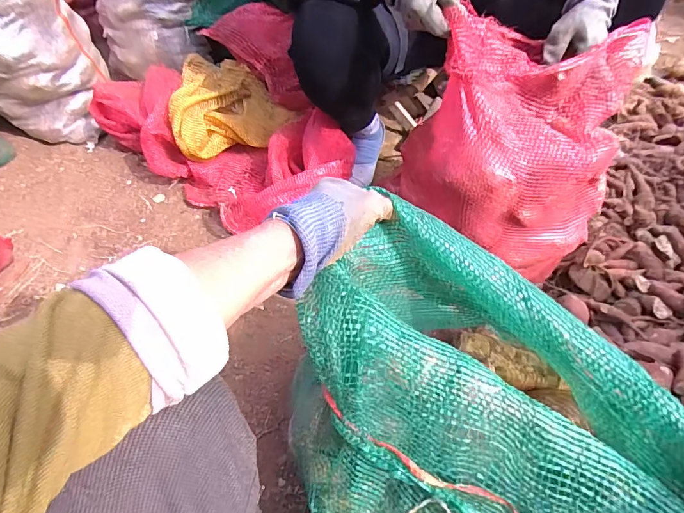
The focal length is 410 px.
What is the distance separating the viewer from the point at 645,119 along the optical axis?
1.19 m

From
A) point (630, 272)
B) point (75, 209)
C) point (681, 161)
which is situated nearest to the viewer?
point (630, 272)

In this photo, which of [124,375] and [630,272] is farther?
[630,272]

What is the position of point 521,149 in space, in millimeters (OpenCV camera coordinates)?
(246, -147, 581)

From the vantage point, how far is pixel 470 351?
470 millimetres

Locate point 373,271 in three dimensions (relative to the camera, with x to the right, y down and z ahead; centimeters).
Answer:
(3.0, 1.5, 41.3)

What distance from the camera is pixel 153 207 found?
91.7cm

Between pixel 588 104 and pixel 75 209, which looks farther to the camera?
pixel 75 209

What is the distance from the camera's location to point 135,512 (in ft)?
0.76

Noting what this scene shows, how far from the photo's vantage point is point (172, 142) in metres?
0.90

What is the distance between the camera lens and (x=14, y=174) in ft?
3.05

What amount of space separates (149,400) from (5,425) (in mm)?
68

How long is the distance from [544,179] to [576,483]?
1.335ft

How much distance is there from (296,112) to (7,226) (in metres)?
0.69

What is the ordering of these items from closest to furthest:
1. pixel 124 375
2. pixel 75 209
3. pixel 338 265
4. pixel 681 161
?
pixel 124 375
pixel 338 265
pixel 75 209
pixel 681 161

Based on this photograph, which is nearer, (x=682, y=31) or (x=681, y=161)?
(x=681, y=161)

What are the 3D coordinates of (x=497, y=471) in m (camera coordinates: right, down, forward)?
(0.119, 0.165, 0.325)

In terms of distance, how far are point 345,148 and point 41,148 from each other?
0.76 m

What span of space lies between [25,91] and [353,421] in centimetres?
98.0

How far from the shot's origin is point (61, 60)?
0.88 meters

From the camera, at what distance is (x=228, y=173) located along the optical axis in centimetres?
91.4

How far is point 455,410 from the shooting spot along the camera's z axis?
32.2 cm

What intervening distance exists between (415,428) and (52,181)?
1000 millimetres
